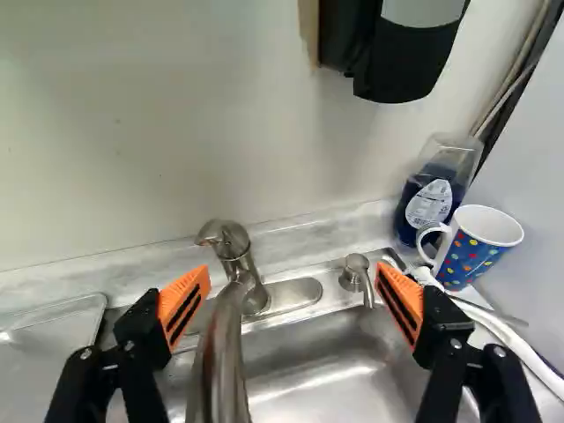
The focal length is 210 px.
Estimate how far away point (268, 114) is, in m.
0.279
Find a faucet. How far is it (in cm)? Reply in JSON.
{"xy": [218, 400], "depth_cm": 12.8}
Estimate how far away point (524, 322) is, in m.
0.304
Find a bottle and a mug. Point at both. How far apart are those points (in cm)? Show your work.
Bottle: at (435, 189), depth ~ 33.5 cm
Mug: at (480, 233), depth ~ 30.8 cm
Offset in the image plane ~ 8.5 cm
Depth offset = 33.5 - 30.8 = 2.7 cm
Straight-line distance = sqrt(offset in the image plane**2 + depth offset**2) = sqrt(8.5**2 + 2.7**2) = 8.9 cm
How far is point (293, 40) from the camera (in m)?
0.233
